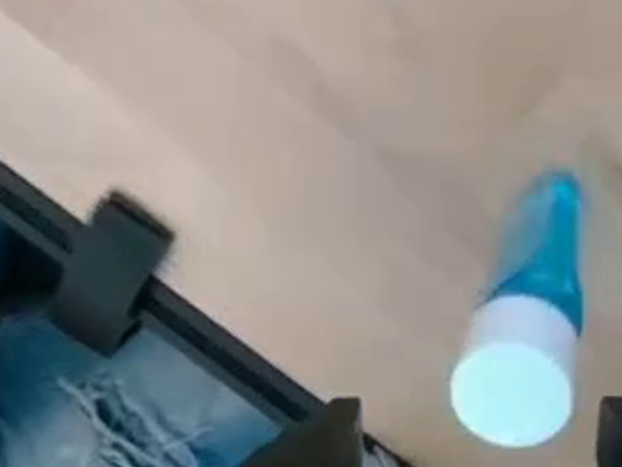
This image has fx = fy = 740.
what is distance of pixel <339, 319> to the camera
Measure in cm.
24.3 centimetres

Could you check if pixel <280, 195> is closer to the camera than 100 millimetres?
no

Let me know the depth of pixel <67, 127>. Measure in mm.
249 millimetres

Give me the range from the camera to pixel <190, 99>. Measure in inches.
9.1 inches

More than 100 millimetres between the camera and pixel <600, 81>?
yes

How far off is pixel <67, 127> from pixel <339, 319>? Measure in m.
0.106 metres

